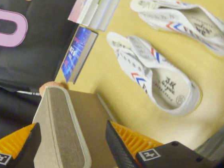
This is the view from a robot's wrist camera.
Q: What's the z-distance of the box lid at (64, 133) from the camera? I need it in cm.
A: ~20.9 centimeters.
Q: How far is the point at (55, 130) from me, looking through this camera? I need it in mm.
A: ~203 millimeters.
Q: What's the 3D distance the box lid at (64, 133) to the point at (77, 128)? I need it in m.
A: ~0.031 meters.
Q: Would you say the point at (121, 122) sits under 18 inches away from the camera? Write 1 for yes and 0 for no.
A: 1
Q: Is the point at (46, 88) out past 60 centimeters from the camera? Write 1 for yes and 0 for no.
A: 0
